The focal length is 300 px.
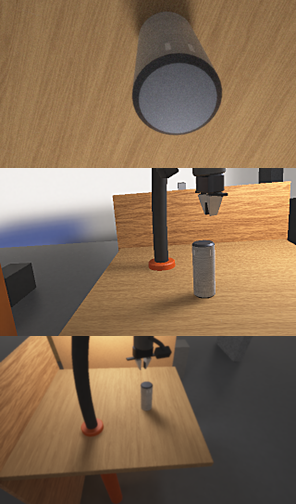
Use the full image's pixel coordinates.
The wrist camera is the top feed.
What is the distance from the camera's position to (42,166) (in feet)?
1.176

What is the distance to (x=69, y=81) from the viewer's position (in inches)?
12.41

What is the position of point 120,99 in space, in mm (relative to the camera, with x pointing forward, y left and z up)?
(323, 29, -16)

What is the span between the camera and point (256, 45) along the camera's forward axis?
29.9cm

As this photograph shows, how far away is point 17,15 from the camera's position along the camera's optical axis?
11.38 inches

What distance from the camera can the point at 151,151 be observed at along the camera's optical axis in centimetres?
34.9

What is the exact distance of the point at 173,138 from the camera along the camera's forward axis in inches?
13.49

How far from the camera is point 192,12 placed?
287mm

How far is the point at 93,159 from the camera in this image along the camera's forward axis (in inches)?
13.95

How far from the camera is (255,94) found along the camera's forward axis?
32.0 cm
